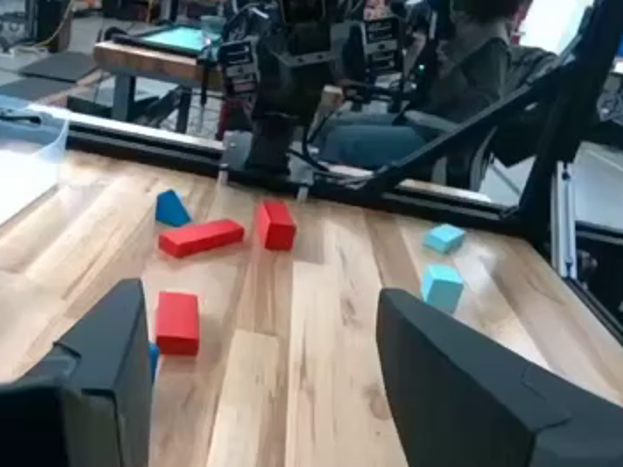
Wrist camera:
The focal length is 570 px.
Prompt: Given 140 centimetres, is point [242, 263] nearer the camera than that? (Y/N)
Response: Y.

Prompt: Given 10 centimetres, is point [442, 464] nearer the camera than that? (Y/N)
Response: Y.

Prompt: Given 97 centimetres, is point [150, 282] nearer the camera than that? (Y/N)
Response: Y.

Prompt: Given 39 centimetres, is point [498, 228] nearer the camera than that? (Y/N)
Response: N.

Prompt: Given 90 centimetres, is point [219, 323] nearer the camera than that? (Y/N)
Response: Y.

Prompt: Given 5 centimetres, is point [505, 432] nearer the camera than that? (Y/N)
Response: N.

